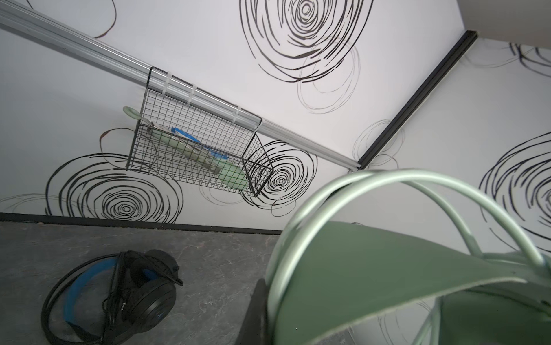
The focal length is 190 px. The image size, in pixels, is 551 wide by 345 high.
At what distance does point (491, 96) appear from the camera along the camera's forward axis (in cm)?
58.7

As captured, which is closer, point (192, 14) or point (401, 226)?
point (192, 14)

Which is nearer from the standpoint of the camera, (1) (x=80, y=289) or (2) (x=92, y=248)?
(1) (x=80, y=289)

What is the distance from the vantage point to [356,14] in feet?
1.596

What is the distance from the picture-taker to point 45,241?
43.4cm

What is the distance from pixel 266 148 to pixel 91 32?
44.9 cm

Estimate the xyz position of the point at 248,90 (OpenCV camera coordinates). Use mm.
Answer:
(-69, -196, 500)

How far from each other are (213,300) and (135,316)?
207 millimetres

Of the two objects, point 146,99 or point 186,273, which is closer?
point 146,99

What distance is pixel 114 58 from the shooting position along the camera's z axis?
13.75 inches

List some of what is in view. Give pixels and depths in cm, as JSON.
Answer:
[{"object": "black headset", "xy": [126, 297], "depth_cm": 38.4}]

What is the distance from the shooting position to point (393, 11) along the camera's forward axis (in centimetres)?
51.4

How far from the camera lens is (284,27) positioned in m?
0.447

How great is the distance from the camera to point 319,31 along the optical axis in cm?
47.9

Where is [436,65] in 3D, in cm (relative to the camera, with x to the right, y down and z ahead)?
(55.5, -34.4, 68.2)

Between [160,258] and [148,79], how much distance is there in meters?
0.363

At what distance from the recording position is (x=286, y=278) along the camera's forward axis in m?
0.077

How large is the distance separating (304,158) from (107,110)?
22.58 inches
